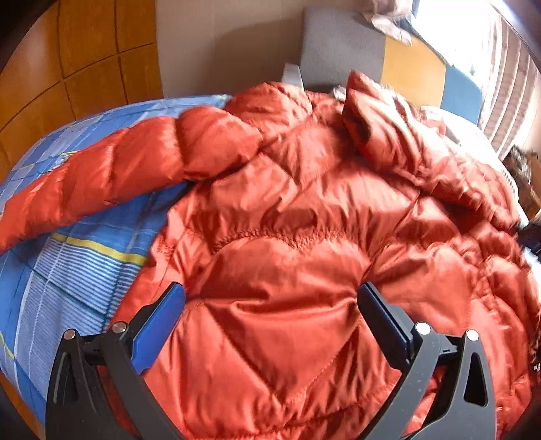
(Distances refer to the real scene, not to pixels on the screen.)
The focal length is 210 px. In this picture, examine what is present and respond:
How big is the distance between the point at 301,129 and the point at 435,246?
0.15 m

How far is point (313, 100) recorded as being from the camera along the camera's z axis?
0.806 ft

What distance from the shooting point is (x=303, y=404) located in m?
0.07

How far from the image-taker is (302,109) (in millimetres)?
213

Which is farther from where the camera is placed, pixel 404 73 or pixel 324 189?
pixel 404 73

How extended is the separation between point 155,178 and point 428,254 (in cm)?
20.0

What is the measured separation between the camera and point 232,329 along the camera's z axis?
90mm

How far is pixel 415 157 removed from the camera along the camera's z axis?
144 mm

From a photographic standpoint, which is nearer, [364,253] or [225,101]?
[364,253]

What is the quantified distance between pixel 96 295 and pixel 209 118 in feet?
0.58

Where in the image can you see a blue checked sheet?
(77, 270)

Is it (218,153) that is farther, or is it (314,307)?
(218,153)

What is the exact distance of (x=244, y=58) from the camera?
3.076 ft

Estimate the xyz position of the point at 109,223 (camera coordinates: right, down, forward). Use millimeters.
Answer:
(-135, -3, 139)

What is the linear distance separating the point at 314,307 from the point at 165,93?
1.64 m

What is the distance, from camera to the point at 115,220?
0.14 meters

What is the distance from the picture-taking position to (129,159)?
0.14 meters

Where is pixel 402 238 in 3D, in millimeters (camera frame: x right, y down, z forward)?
(91, 8, 122)
